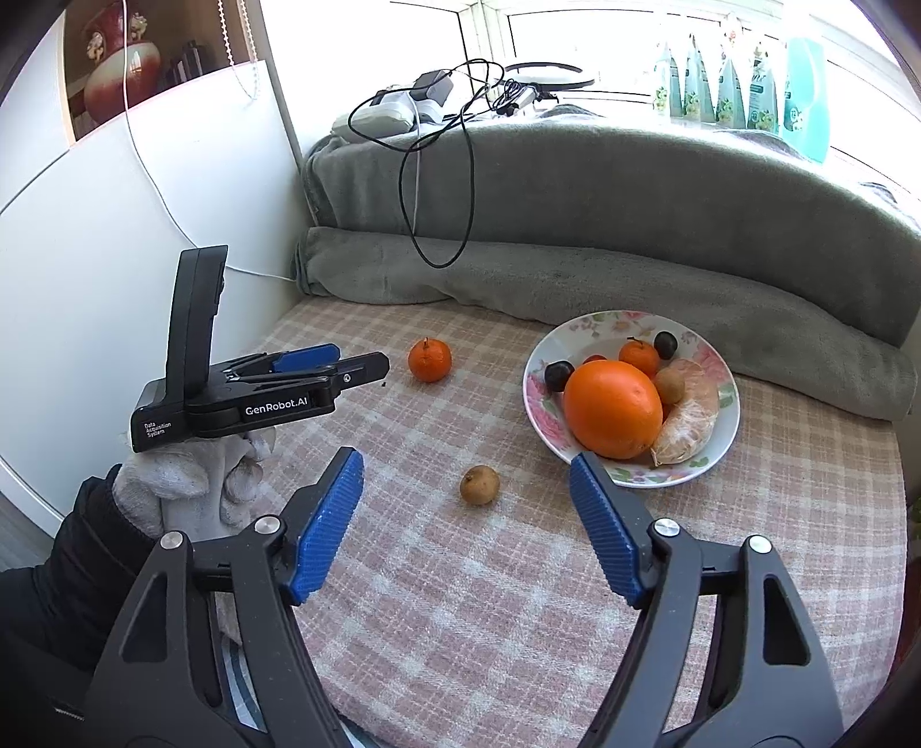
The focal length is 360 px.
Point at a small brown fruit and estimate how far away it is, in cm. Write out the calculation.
Location: (481, 481)
Edge pixels: (460, 485), (499, 485)
Span in pixels = 499 - 460 = 39 px
Real span ~ 2.7 cm
Distance from the camera = focal length * real span / span in pixels = 360 * 2.7 / 39 = 24.9 cm
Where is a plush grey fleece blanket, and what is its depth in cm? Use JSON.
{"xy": [583, 276], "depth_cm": 31.7}
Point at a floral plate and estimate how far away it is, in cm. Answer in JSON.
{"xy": [586, 336], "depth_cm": 31.1}
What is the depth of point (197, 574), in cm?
5.3
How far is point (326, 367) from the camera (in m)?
0.200
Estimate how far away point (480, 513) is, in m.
0.236
